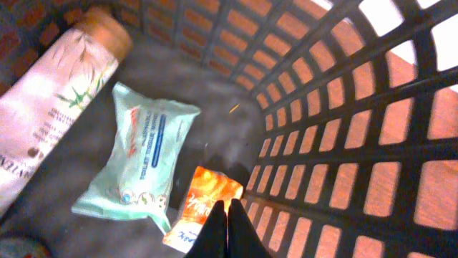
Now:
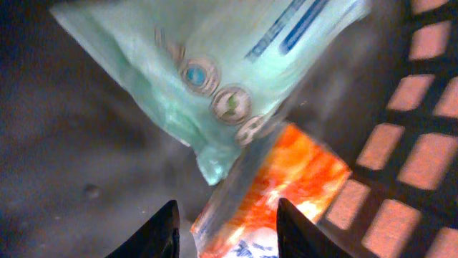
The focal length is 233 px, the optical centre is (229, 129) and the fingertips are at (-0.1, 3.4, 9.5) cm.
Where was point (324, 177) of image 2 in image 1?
[226, 190]
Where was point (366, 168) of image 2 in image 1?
[252, 191]
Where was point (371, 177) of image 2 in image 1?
[256, 196]
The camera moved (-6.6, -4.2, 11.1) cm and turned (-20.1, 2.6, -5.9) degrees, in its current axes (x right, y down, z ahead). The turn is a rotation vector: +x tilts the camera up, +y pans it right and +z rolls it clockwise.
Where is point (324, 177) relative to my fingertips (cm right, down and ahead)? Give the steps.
Match in image 1: (226, 190)
Lens distortion: small
Corrected for the turn = (226, 190) rotated by (20.1, -2.6, 5.9) degrees = (214, 106)
Shift in x = 214 - 324 = -110 px
Pixels from centre = 214 - 229 = -15 px
Depth = (focal length · move right - pixels from centre · move ahead) / shift = (233 · (-6.6) - (-15) · 11.1) / (-110) = (-1537.8 - (-166.5)) / (-110) = -1371.3 / (-110) = 12.5 cm
Right of the camera = (x - centre x) · depth / focal length = (324 - 229) · 12.5 / 233 = 5.1 cm
Down from the camera = (y - centre y) · depth / focal length = (177 - 129) · 12.5 / 233 = 2.6 cm
Offset = (right, down, depth) - fingertips = (5.1, 2.6, 12.5) - (-0.1, 3.4, 9.5) = (5.2, -0.8, 3.0) cm
Between the fingers? no
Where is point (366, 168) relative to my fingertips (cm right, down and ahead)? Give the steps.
Match in image 1: (252, 191)
Lens distortion: small
Corrected for the turn = (252, 191) rotated by (20.1, -2.6, 5.9) degrees = (239, 109)
Shift in x = 239 - 366 = -127 px
Pixels from centre = 239 - 229 = 10 px
Depth = (focal length · move right - pixels from centre · move ahead) / shift = (233 · (-6.6) - 10 · 11.1) / (-127) = (-1537.8 - 111) / (-127) = -1648.8 / (-127) = 13.0 cm
Right of the camera = (x - centre x) · depth / focal length = (366 - 229) · 13.0 / 233 = 7.6 cm
Down from the camera = (y - centre y) · depth / focal length = (168 - 129) · 13.0 / 233 = 2.2 cm
Offset = (right, down, depth) - fingertips = (7.6, 2.2, 13.0) - (-0.1, 3.4, 9.5) = (7.7, -1.2, 3.5) cm
Between the fingers? no
